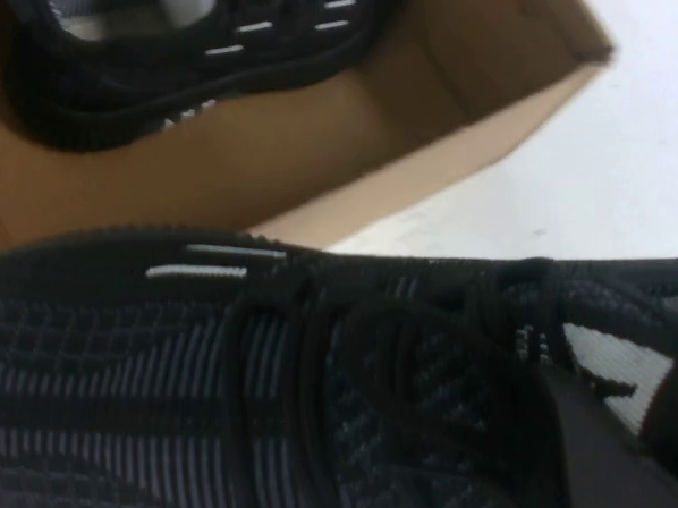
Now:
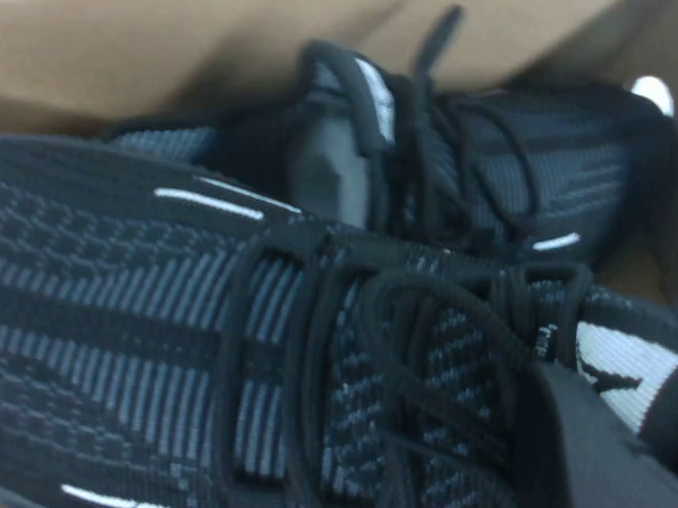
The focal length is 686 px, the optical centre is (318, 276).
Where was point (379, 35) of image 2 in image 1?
out of view
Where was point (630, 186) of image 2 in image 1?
out of view
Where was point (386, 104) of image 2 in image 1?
out of view
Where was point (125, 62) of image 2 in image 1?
out of view
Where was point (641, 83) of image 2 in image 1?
out of view
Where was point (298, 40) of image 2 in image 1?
out of view
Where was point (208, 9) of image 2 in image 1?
out of view
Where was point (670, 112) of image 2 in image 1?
out of view
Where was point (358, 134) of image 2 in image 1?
out of view
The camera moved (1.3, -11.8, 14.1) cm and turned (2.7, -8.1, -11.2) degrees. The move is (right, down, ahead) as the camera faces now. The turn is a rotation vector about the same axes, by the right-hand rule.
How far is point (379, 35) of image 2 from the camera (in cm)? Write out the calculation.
Match in image 1: out of view, so can't triangulate
Depth by eye ≈ 27.1 cm
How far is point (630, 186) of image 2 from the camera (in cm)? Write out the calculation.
Match in image 1: out of view, so can't triangulate
Depth by eye ≈ 30.6 cm
